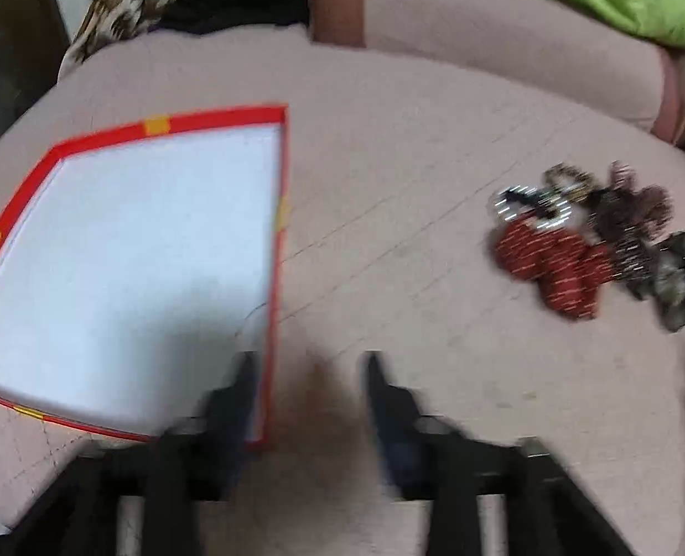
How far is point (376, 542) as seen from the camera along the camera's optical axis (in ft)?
0.44

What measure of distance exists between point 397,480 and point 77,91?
0.79 m

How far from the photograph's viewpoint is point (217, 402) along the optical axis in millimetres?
89

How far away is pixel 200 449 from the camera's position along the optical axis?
7.2 centimetres

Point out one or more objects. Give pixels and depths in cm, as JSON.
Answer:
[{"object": "red tray", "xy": [275, 257], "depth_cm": 22.3}]

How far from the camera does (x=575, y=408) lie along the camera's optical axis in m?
0.18

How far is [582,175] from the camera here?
34.1 centimetres

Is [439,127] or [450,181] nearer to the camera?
[450,181]

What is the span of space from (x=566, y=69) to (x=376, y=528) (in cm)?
72.8

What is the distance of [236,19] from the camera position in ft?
1.62

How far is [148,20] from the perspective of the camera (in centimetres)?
49.4

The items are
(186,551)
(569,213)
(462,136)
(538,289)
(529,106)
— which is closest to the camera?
(186,551)

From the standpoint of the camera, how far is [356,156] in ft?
1.04

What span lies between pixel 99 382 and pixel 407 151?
0.34 m

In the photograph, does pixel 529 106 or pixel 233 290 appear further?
pixel 529 106

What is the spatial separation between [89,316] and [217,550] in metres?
0.17

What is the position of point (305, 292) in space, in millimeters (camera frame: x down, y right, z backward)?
(10, -24, -220)

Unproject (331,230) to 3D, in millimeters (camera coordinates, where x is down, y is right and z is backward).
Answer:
(-36, -8, -255)
